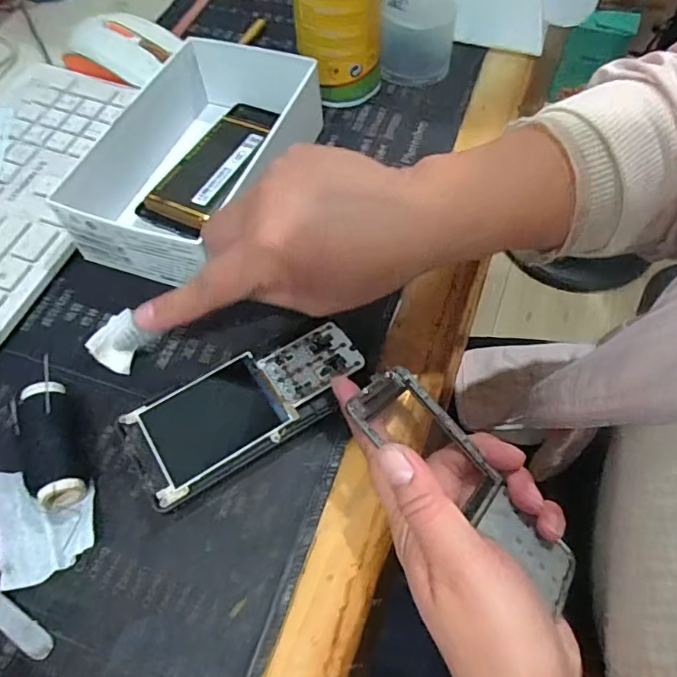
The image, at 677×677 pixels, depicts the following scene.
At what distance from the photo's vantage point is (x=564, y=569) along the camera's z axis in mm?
262

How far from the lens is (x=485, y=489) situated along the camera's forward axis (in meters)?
0.275

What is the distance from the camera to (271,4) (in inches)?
19.97

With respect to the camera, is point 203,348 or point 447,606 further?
point 203,348

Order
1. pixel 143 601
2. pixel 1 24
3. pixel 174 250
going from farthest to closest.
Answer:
1. pixel 1 24
2. pixel 174 250
3. pixel 143 601

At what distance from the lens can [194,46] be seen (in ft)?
1.265

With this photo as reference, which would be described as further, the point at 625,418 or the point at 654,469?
the point at 625,418

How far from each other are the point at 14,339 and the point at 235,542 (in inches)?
7.28

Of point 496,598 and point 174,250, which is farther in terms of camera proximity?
point 174,250

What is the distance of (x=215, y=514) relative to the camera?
0.880 ft

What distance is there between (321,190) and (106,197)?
177 millimetres

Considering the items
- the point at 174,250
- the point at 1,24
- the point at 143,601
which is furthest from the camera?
the point at 1,24

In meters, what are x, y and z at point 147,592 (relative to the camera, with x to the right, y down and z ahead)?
(-0.089, 0.119, 0.252)

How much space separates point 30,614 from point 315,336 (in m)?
0.189

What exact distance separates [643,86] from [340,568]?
11.80 inches

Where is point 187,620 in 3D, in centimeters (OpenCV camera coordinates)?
(-6.8, 12.8, 24.5)

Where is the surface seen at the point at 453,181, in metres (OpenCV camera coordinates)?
(0.056, -0.077, 0.264)

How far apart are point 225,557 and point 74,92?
1.185ft

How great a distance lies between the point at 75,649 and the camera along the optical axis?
24.1 centimetres

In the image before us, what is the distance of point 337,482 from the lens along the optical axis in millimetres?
280

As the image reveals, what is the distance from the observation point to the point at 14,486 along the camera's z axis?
0.904 ft

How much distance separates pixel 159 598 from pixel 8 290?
0.202 meters

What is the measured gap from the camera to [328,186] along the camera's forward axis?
0.249 meters
